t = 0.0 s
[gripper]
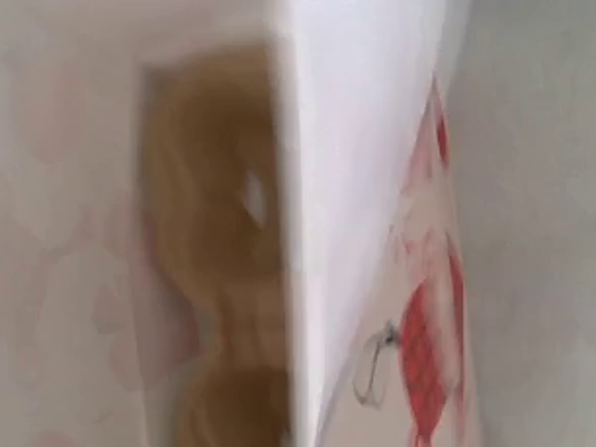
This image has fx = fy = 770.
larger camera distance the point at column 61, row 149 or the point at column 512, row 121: the point at column 512, row 121
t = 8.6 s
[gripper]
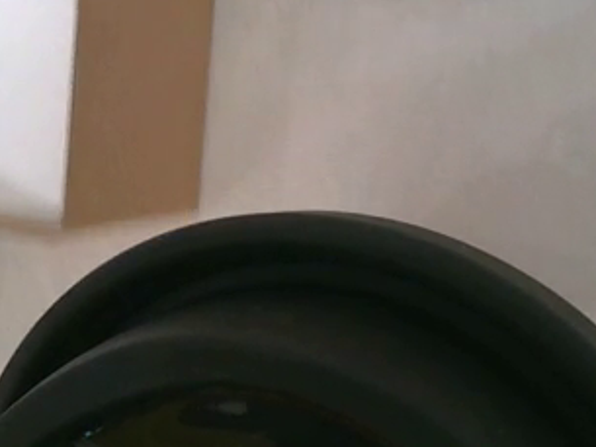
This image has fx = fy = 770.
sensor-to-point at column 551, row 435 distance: 7.0 centimetres
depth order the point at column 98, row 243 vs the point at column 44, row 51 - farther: the point at column 98, row 243
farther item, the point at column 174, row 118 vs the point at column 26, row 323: the point at column 26, row 323
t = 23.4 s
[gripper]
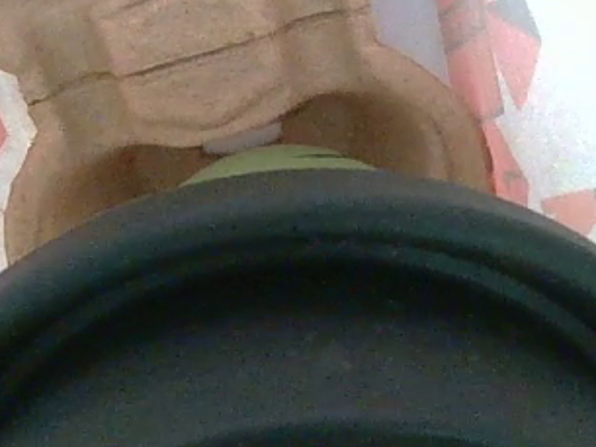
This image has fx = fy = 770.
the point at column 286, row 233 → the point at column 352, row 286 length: 0.7 centimetres
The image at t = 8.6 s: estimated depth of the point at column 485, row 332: 7.4 centimetres
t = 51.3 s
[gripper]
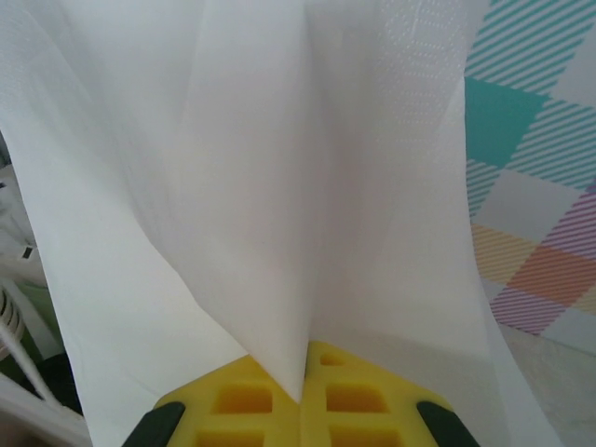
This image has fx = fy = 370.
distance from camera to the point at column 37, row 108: 13.1 centimetres
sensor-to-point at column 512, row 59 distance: 35.8 centimetres
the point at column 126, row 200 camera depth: 13.0 centimetres
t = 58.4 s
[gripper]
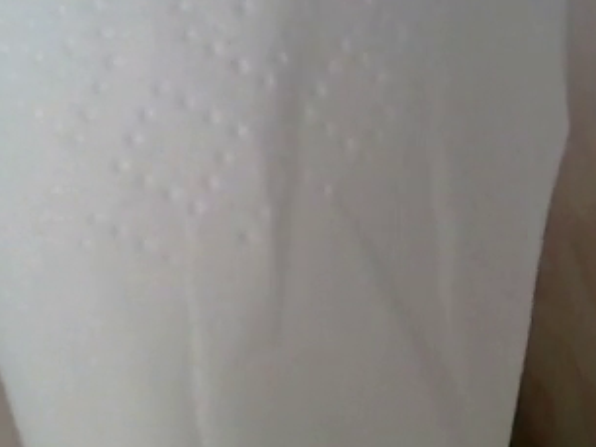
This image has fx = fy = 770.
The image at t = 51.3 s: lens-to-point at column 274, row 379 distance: 7.1 centimetres
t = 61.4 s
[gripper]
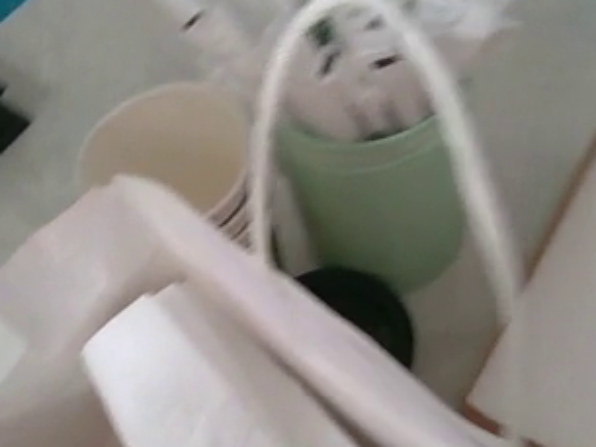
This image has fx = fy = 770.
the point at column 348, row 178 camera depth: 37.7 centimetres
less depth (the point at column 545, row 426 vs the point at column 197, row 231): the point at column 197, row 231
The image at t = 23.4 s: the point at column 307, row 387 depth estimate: 5.0 centimetres
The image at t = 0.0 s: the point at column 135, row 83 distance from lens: 23.0 centimetres
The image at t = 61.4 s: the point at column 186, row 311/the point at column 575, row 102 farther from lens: the point at column 575, row 102
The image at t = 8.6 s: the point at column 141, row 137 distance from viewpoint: 18.5 centimetres
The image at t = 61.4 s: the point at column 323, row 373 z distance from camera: 22.8 centimetres
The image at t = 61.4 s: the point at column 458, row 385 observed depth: 44.7 centimetres
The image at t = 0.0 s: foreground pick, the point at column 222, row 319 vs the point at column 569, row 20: the point at column 222, row 319
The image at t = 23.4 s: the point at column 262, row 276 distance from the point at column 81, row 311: 1.5 centimetres
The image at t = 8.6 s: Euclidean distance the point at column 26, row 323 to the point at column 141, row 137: 9.2 centimetres
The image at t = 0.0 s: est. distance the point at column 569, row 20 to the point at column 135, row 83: 17.8 centimetres
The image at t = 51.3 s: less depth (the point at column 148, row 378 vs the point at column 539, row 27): the point at column 148, row 378
